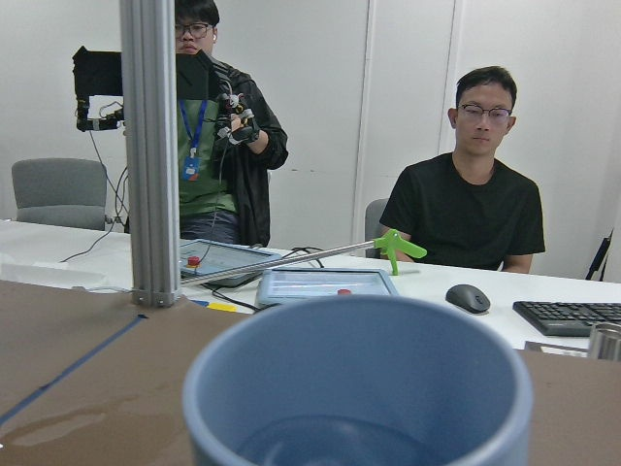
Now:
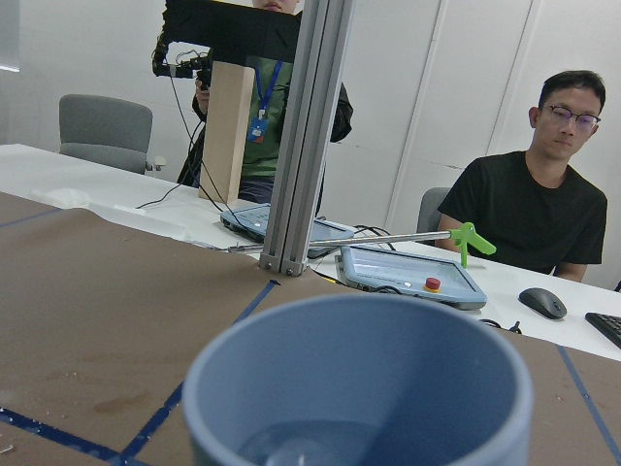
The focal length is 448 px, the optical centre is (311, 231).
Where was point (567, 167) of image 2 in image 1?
[494, 161]
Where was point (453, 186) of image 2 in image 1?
[390, 197]
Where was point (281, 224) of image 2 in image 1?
[144, 257]
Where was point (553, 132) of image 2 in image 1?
[470, 130]
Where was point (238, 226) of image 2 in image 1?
hidden
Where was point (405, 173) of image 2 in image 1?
[362, 190]
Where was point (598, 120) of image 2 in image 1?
[511, 112]
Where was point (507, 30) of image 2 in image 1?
[436, 40]
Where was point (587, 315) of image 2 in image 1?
[514, 304]
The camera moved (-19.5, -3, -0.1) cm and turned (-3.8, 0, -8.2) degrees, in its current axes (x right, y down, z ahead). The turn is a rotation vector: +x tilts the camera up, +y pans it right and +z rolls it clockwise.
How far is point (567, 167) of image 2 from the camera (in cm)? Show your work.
In image 1: (494, 161)
Lens distortion: small
With the camera's turn undone = (494, 161) rotated by (3.8, 0, 8.2) degrees = (506, 158)
Disparity in x = 506 - 567 = -61 px
Pixels from centre = 506 - 311 = 195 px
Depth = (focal length * move right - pixels from centre * move ahead) / disparity = (448 * (-19.5) - 195 * (-0.1)) / (-61) = (-8736 - (-19.5)) / (-61) = -8716.5 / (-61) = 142.9 cm
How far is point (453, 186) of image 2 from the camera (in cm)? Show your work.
In image 1: (390, 197)
Lens distortion: small
With the camera's turn undone = (390, 197) rotated by (3.8, 0, 8.2) degrees = (397, 179)
Disparity in x = 397 - 453 = -56 px
Pixels from centre = 397 - 311 = 86 px
Depth = (focal length * move right - pixels from centre * move ahead) / disparity = (448 * (-19.5) - 86 * (-0.1)) / (-56) = (-8736 - (-8.6)) / (-56) = -8727.4 / (-56) = 155.8 cm
